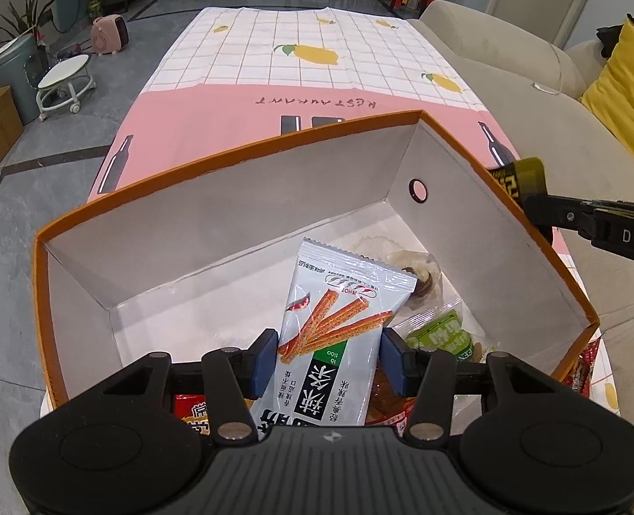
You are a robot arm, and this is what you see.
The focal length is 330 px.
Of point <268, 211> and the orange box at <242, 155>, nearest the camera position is the orange box at <242, 155>.
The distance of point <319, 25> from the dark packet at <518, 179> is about 64 centimetres.
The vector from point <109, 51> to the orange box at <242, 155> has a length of 188 centimetres.
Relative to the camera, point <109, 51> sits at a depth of 127 centimetres.
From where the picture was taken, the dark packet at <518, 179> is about 19 centimetres away.
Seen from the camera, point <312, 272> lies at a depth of 16 centimetres.
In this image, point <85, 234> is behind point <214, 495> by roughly 12 centimetres.
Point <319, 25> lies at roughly 60 centimetres from the camera.
